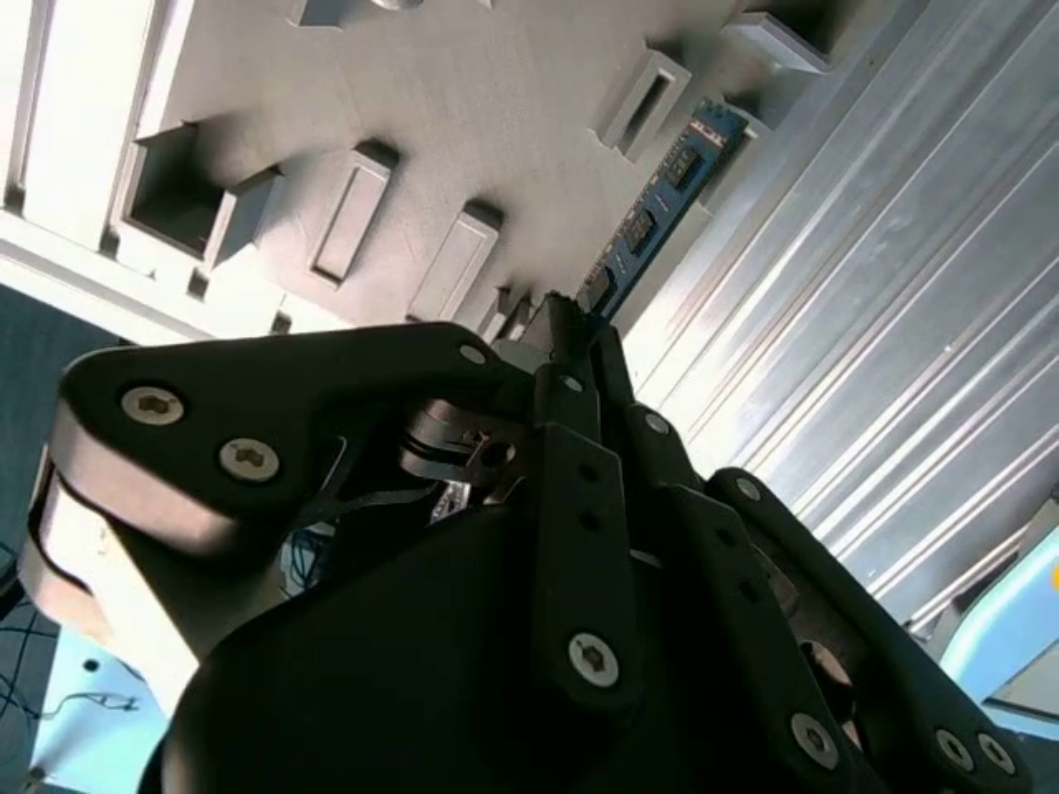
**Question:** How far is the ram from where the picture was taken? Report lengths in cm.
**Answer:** 15.4

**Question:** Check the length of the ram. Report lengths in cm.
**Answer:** 5.4

